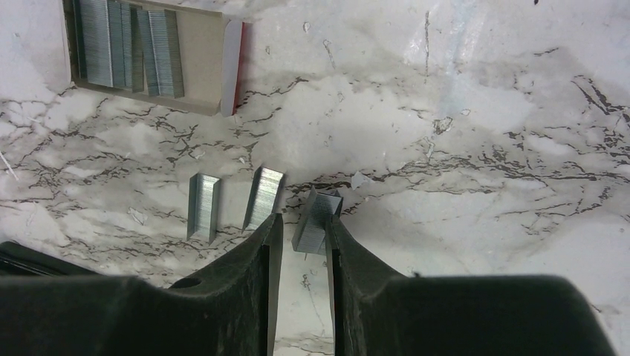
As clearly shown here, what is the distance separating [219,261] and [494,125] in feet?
0.389

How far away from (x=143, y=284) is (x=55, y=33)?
0.552 ft

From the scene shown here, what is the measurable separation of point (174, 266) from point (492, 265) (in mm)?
171

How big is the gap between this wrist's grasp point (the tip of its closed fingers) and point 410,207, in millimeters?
50

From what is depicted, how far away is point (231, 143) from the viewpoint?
0.153 metres

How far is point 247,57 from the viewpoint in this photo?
137 mm

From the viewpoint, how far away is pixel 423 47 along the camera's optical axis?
0.126m

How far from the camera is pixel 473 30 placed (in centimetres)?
12.2

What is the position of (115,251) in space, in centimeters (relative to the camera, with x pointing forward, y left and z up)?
(18.8, 11.9, -4.2)

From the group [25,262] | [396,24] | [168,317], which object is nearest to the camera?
[168,317]

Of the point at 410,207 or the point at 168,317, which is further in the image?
the point at 410,207

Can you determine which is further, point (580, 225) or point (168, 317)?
point (580, 225)

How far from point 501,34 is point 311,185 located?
98 mm

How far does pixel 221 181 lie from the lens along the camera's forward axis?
161mm

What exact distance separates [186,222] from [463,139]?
13.8cm

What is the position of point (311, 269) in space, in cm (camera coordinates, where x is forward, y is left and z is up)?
(17.2, 0.3, -4.8)

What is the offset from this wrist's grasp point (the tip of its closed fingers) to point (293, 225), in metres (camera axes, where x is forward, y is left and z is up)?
(0.015, 0.007, -0.005)

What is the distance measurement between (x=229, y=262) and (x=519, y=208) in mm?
128

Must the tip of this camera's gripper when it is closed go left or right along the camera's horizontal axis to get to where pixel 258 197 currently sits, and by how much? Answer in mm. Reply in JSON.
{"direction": "left", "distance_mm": 24}

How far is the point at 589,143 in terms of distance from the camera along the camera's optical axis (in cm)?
13.0

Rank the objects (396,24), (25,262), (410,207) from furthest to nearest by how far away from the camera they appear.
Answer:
(25,262) → (410,207) → (396,24)

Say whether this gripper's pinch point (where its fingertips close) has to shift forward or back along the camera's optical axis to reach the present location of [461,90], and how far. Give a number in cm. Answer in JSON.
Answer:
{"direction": "back", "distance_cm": 1.9}

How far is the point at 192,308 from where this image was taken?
45 mm

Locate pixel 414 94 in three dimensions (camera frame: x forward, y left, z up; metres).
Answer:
(0.133, -0.041, 0.035)

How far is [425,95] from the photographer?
0.132 metres

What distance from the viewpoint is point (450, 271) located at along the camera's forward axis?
161 mm
